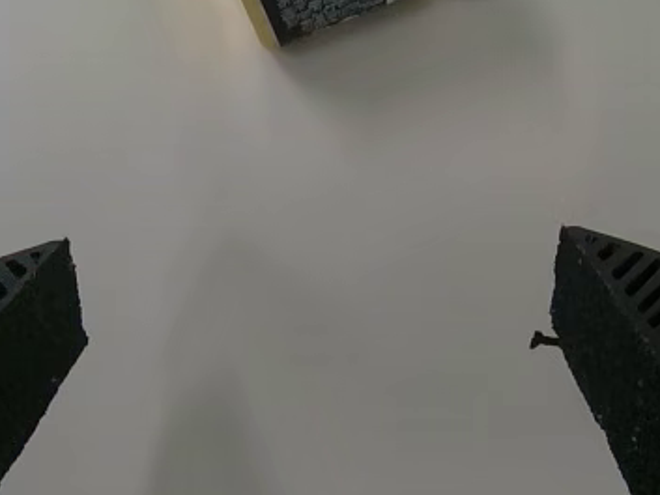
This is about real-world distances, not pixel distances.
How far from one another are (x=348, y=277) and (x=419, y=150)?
3.8 centimetres

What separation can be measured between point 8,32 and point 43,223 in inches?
2.50

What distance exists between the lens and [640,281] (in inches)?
3.91

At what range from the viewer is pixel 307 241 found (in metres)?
0.187

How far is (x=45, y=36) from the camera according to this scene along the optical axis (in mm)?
218

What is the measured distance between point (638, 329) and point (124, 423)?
130mm

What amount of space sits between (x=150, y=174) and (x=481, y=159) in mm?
88

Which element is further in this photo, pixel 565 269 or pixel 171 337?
pixel 171 337

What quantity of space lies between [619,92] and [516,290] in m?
0.060

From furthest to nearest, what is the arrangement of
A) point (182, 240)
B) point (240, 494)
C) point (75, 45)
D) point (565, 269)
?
1. point (75, 45)
2. point (182, 240)
3. point (240, 494)
4. point (565, 269)

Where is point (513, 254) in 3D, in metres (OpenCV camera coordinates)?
(0.045, 0.002, 0.179)

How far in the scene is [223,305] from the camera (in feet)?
0.608

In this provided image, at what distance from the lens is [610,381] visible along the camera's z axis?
9.9 cm

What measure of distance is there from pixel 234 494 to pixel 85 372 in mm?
49

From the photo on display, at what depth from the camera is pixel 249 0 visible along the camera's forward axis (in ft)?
0.587

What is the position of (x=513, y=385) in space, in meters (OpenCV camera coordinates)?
(0.043, 0.032, 0.170)

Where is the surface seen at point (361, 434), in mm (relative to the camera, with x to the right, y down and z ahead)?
(8, 44, 171)

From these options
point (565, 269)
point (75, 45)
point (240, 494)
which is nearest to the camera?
point (565, 269)

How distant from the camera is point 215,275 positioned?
0.617 ft

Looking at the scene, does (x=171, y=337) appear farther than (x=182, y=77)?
No

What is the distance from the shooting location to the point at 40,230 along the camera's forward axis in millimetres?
199

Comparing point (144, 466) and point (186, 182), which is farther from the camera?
point (186, 182)

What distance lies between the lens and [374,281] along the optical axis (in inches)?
7.16
